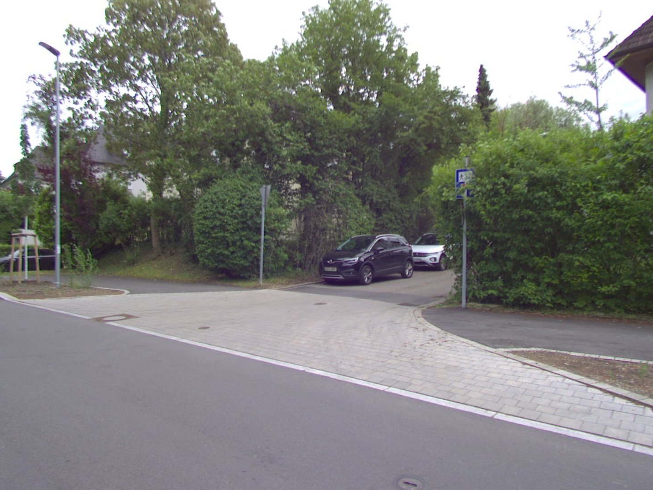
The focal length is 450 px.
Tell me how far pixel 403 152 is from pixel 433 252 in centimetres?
597

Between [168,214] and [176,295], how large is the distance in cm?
874

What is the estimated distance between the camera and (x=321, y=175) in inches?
716

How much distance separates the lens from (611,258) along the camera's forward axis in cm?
813

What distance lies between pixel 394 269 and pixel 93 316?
9617mm

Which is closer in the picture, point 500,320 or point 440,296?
point 500,320

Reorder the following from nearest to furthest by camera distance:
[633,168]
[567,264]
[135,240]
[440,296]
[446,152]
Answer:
[633,168] < [567,264] < [440,296] < [446,152] < [135,240]

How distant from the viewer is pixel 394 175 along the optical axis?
64.8ft

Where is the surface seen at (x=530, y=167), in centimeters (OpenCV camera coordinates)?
(407, -150, 903)

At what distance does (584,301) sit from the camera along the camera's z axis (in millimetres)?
8833

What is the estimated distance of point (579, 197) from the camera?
9549 mm

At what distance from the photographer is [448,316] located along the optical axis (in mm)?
8773

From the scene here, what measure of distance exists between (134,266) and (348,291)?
40.8 feet

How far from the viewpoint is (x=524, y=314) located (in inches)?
341

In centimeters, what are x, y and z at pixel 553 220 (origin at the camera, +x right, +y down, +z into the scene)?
(432, -45, 865)

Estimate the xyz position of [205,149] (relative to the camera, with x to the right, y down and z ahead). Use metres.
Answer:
(-4.76, -3.68, 17.47)

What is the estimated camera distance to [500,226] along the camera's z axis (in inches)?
360

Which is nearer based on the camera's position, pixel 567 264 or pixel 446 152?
pixel 567 264

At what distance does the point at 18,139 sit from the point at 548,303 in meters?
17.6

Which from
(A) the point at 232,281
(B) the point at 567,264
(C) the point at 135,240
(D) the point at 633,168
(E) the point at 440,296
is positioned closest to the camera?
(D) the point at 633,168

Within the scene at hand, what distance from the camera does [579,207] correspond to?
838 centimetres

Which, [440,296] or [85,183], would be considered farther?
[85,183]

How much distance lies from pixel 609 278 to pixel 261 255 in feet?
32.1
